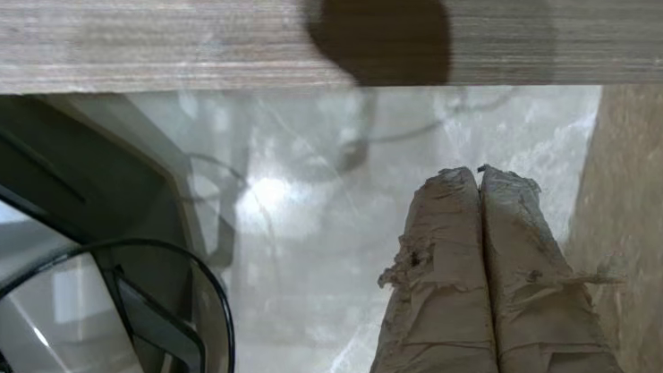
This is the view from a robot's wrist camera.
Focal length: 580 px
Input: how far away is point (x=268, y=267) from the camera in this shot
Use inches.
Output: 28.5 inches
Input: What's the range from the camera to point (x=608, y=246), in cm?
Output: 57.8 centimeters
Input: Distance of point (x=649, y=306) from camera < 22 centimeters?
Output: no
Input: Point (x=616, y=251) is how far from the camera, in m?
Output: 0.559 meters
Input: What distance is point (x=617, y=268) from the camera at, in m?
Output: 0.563 meters
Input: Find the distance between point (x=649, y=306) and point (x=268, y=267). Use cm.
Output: 43.9 centimeters
